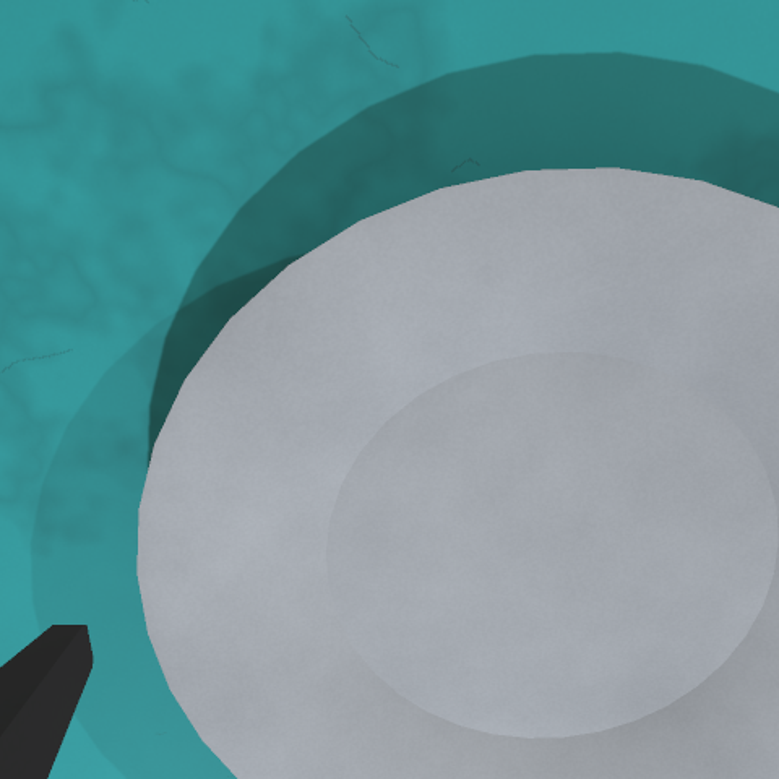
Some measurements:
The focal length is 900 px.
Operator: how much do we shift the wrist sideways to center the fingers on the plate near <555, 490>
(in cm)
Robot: 2.6 right
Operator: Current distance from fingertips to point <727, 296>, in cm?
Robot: 9.3
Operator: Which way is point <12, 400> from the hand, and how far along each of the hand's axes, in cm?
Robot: 9.4 left, 0.4 up, 7.5 forward
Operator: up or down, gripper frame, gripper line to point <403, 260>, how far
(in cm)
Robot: 4.0 up
